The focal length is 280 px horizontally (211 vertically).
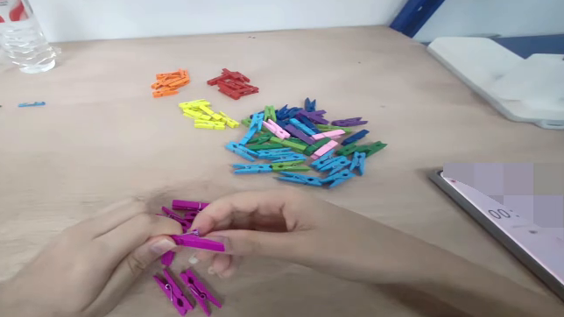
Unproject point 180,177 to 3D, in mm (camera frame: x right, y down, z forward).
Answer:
(-94, 27, 268)

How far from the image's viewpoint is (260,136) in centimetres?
32.6

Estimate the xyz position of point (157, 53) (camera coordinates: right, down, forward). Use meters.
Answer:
(-0.188, -0.228, 0.406)

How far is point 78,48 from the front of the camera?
0.377m

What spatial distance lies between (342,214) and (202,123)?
19.2 cm

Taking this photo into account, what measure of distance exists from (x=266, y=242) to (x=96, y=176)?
0.589 ft

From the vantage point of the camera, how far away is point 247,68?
16.59 inches

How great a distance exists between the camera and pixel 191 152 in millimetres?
293

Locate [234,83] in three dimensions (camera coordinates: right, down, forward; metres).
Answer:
(-0.059, -0.136, 0.383)

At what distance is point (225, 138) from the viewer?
0.316 metres

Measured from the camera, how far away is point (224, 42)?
1.573 feet

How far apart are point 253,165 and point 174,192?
0.086 m

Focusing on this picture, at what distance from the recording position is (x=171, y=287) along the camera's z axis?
7.84 inches

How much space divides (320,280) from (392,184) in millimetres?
141

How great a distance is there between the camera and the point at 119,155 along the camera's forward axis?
263mm

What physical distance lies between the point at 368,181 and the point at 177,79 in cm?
27.2

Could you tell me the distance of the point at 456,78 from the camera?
52.0cm

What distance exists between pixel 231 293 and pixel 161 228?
9.7cm
